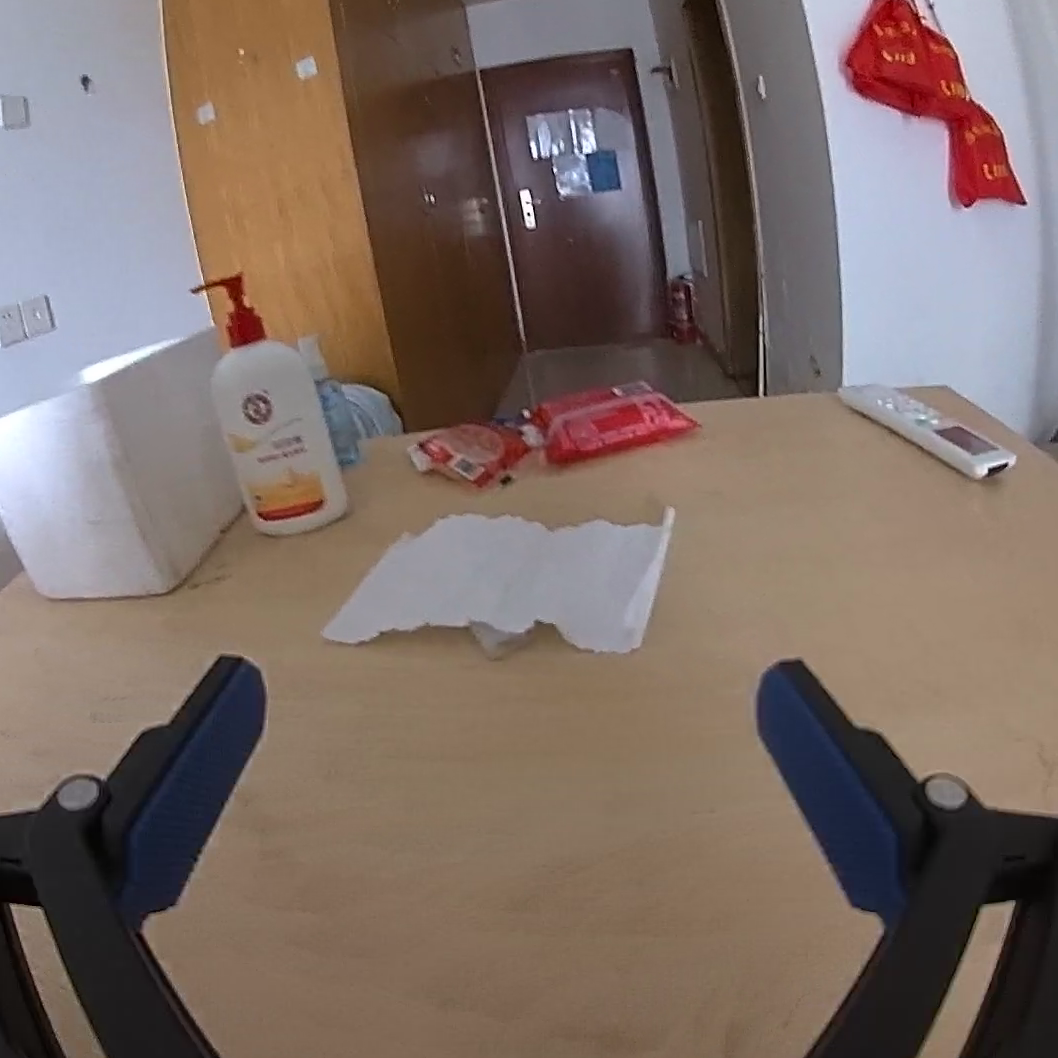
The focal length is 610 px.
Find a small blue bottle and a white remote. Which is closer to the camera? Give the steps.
Small blue bottle: at (349, 437), depth ≈ 54.6 cm
White remote: at (966, 451), depth ≈ 34.1 cm
Comparison: 34.1 < 54.6
Closer to the camera: white remote
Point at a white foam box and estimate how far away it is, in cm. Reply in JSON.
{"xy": [110, 478], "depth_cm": 34.4}
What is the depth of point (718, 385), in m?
2.926
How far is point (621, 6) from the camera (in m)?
3.018
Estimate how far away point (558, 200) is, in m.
3.671
